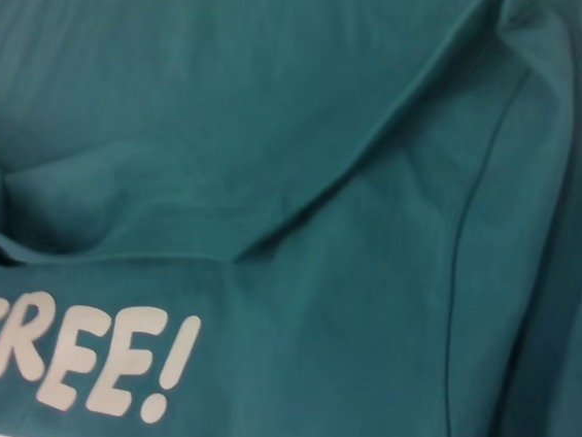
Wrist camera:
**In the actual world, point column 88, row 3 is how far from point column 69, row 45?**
3.2 cm

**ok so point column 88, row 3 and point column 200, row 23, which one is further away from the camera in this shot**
point column 88, row 3

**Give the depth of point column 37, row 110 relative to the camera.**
41.9 cm

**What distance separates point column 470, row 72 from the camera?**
27.6 cm

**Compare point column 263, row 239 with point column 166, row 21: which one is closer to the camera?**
point column 263, row 239

